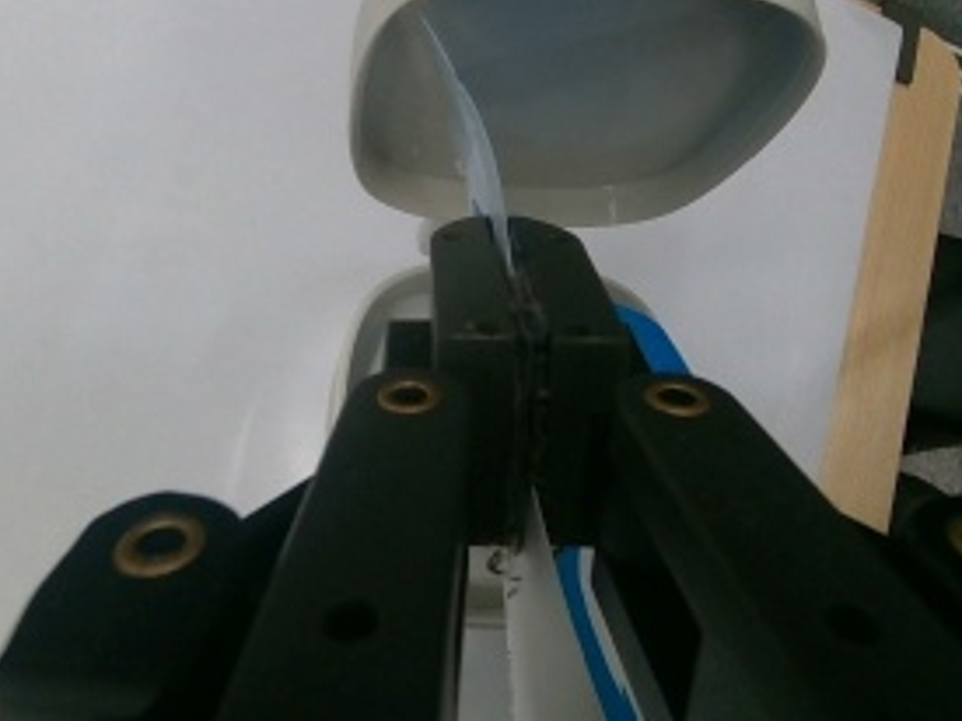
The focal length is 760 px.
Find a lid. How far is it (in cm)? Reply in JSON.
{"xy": [624, 19], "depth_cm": 11.6}
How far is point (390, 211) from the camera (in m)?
0.28
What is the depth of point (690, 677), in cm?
6.8
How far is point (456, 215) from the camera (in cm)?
16.7
